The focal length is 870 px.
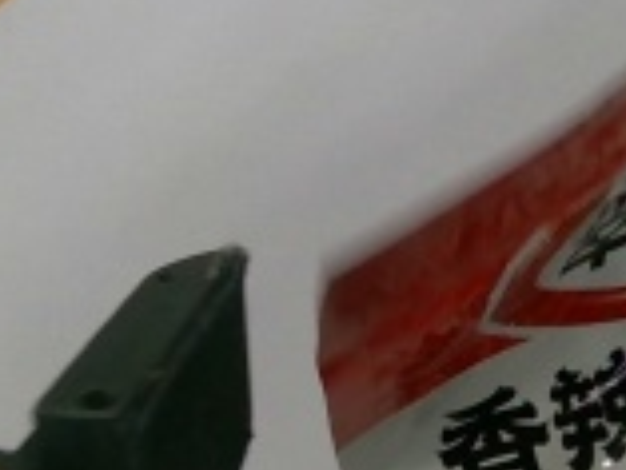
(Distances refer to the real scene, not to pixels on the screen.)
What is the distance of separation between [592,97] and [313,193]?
4.12 inches

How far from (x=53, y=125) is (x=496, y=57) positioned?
0.170 m

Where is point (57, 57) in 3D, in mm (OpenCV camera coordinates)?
(-100, -71, 362)

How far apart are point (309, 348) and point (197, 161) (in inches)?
3.43

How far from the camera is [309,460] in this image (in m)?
0.262

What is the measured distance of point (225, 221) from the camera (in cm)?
30.9

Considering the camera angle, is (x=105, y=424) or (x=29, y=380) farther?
(x=29, y=380)

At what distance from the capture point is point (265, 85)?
33.4 centimetres

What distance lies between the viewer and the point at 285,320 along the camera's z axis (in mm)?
286

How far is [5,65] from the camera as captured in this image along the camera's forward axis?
14.43 inches

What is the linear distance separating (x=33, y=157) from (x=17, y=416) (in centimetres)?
10.1

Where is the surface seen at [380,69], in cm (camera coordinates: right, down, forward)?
(2.6, -6.2, 32.6)

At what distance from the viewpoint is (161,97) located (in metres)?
0.342

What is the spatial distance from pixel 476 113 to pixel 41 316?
6.56 inches

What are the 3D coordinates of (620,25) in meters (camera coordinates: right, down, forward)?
(0.114, -0.078, 0.312)

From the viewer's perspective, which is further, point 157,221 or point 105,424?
point 157,221

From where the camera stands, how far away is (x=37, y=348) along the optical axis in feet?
0.990

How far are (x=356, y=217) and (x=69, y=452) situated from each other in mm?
232

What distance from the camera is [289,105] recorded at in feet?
1.073

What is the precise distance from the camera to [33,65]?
1.192ft
